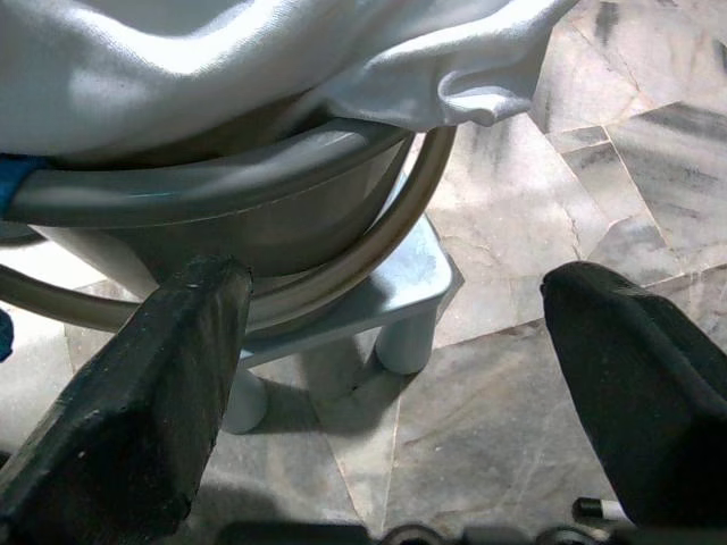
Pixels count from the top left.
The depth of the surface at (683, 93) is 97 cm.
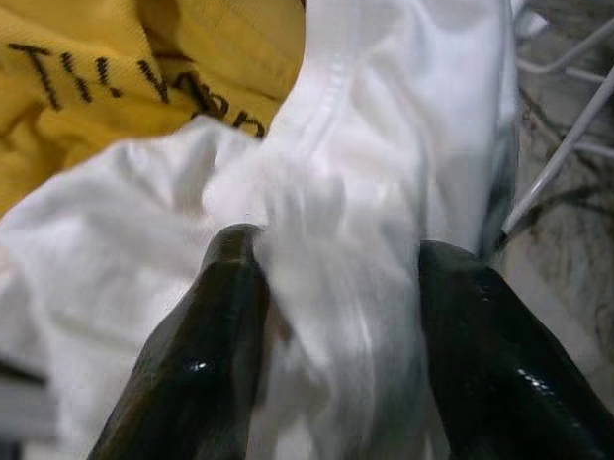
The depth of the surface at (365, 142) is 12 cm.
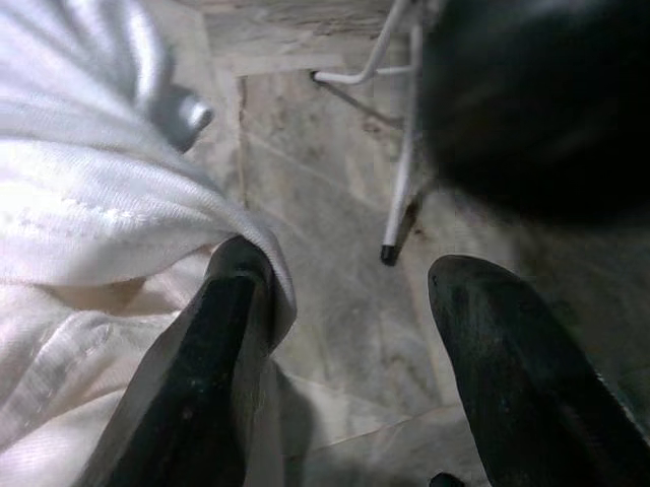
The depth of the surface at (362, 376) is 69 cm.
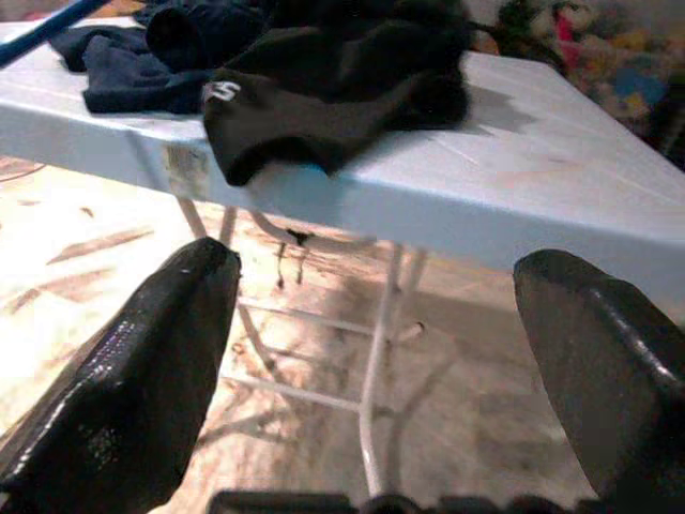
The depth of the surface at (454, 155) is 29 cm.
